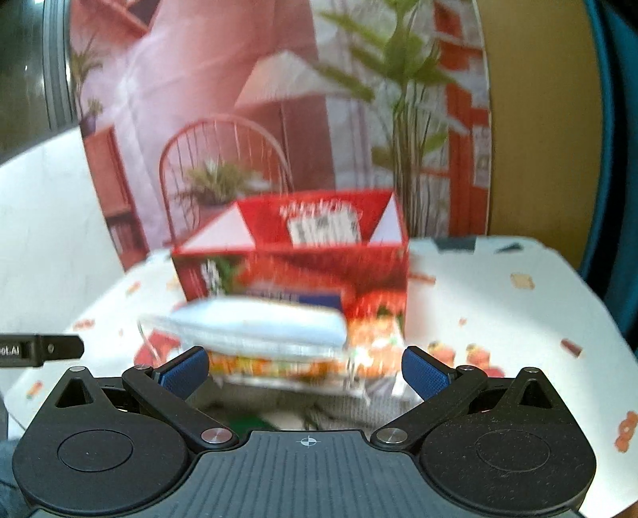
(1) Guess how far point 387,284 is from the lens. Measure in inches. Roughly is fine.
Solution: Approx. 13 in
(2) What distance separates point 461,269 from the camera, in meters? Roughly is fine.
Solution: Approx. 0.47 m
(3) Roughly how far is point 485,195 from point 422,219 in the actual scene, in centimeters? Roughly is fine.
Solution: Approx. 18 cm
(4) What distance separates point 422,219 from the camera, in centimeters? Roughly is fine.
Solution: Approx. 70 cm
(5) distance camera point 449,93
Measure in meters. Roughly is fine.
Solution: Approx. 0.52 m
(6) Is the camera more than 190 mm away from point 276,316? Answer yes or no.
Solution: Yes
